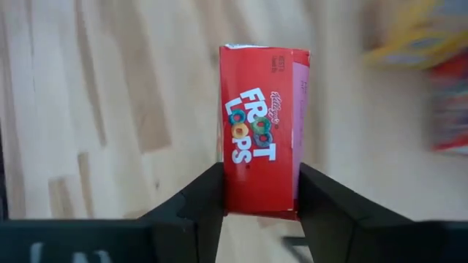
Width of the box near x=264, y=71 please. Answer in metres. 0.031 m
